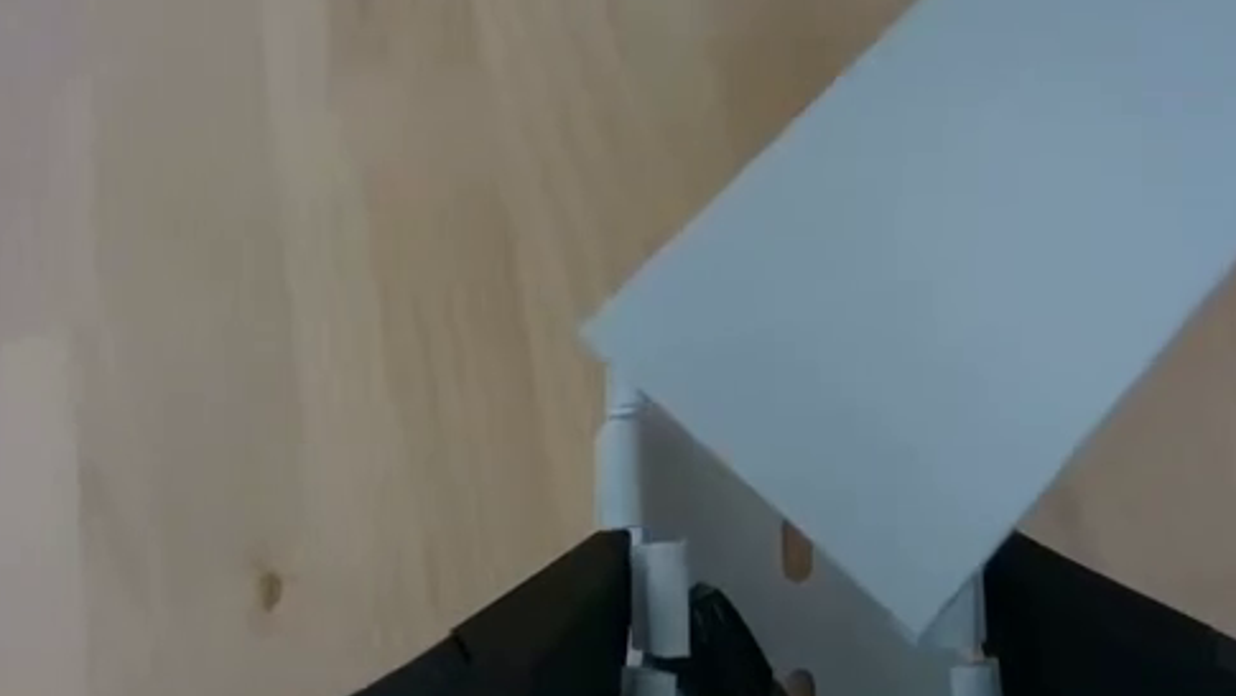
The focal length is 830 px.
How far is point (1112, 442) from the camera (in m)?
0.132
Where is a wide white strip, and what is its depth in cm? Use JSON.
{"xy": [895, 322], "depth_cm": 8.9}
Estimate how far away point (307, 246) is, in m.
0.147
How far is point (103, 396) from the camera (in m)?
0.145
